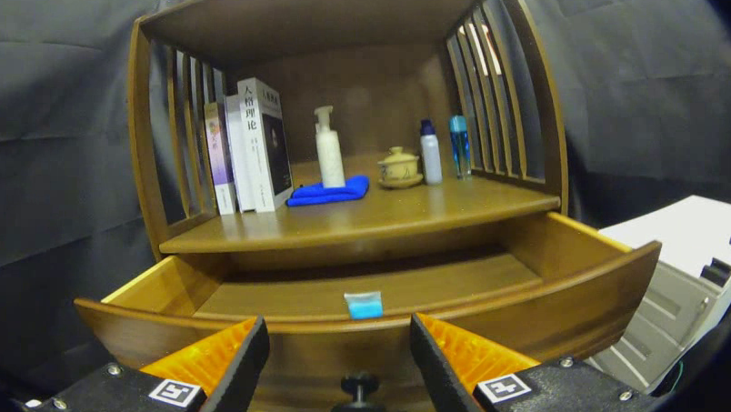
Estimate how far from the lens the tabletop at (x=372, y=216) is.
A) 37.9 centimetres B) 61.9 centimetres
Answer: A)
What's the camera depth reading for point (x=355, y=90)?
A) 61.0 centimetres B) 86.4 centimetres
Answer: A)
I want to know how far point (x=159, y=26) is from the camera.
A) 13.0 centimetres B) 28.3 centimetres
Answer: B)
